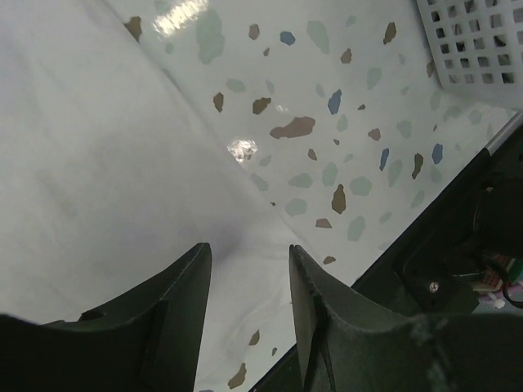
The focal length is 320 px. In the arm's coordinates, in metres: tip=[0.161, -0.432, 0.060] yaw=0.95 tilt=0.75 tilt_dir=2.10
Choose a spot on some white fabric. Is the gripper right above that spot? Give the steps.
White fabric: pixel (117, 180)
Spot straight below the gripper: (223, 226)
Error right in the image ≈ -0.057 m
Error up in the image ≈ 0.029 m
Image right, in the arm's axes = (cos(yaw), sin(yaw)) = (cos(0.95), sin(0.95)) = (0.582, 0.813)
Image up, in the arm's axes = (-sin(yaw), cos(yaw)) = (-0.813, 0.582)
Move = error right × image right + error up × image up = -0.057 × (0.582, 0.813) + 0.029 × (-0.813, 0.582) = (-0.057, -0.029) m
Goal = tip + move = (0.161, -0.432) + (-0.057, -0.029) = (0.104, -0.461) m
Length of the move = √((-0.057)² + (-0.029)²) = 0.064 m
Lined up (within 0.02 m)? 0.064 ≥ 0.02, so no
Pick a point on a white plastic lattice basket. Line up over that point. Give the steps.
White plastic lattice basket: pixel (475, 36)
Spot straight below the gripper: (223, 226)
Error right in the image ≈ 0.135 m
Error up in the image ≈ 0.111 m
Image right, in the arm's axes = (cos(yaw), sin(yaw)) = (cos(0.95), sin(0.95)) = (0.582, 0.813)
Image up, in the arm's axes = (-sin(yaw), cos(yaw)) = (-0.813, 0.582)
Move = error right × image right + error up × image up = 0.135 × (0.582, 0.813) + 0.111 × (-0.813, 0.582) = (-0.012, 0.174) m
Goal = tip + move = (0.161, -0.432) + (-0.012, 0.174) = (0.149, -0.258) m
Length of the move = √((-0.012)² + 0.174²) = 0.174 m
Lined up before the move (within 0.02 m)? 0.174 ≥ 0.02, so no
